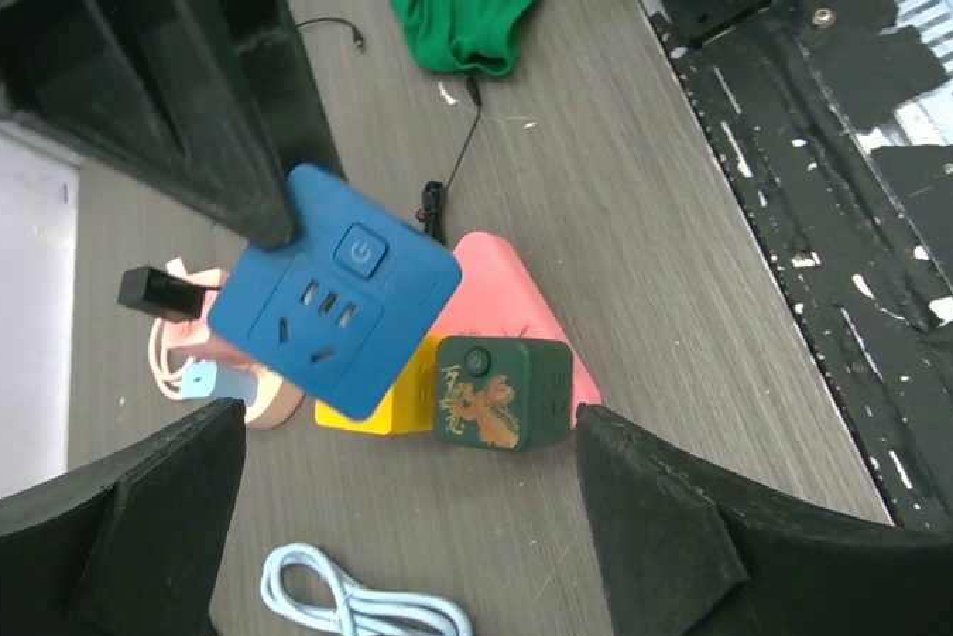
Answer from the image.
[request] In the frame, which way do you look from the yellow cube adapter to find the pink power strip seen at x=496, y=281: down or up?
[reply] up
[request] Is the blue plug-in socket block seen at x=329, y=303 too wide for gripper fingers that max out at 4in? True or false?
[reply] False.
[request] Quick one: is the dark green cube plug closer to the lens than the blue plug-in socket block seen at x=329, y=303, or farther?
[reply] farther
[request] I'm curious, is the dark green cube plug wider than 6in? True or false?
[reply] False.
